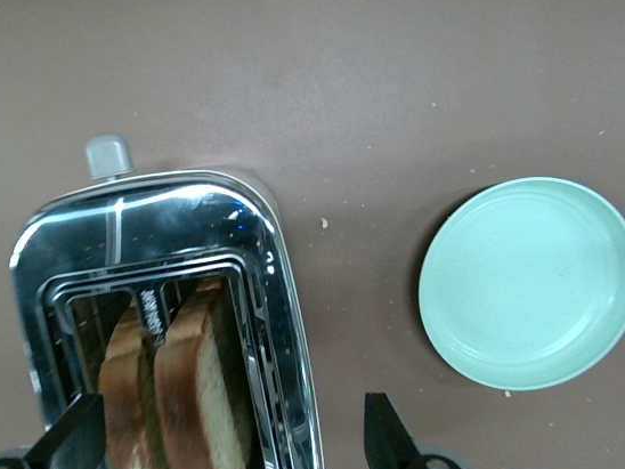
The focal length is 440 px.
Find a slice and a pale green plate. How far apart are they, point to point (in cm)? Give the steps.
Slice: pixel (203, 393), depth ≈ 20.8 cm
Pale green plate: pixel (522, 279), depth ≈ 41.4 cm
Gap in the image plane ≈ 27.5 cm
Depth gap = 41.4 − 20.8 = 20.6 cm
Total distance = √(gap in the image plane² + depth gap²) = √(27.5² + 20.6²) = 34.4 cm
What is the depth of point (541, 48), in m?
0.388
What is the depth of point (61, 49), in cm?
38.9
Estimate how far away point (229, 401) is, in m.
0.234
